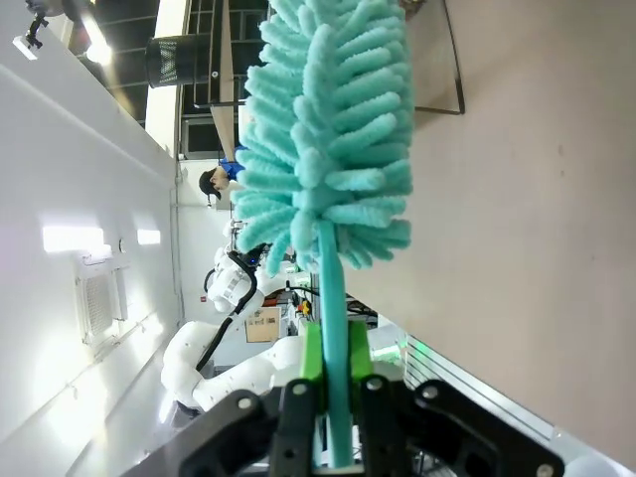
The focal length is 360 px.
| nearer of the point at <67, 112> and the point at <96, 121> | point at <67, 112> |
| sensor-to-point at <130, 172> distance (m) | 3.8 |
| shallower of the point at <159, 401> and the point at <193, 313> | point at <159, 401> |
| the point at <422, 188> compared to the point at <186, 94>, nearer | point at <422, 188> |
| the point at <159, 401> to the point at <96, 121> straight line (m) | 3.5 |
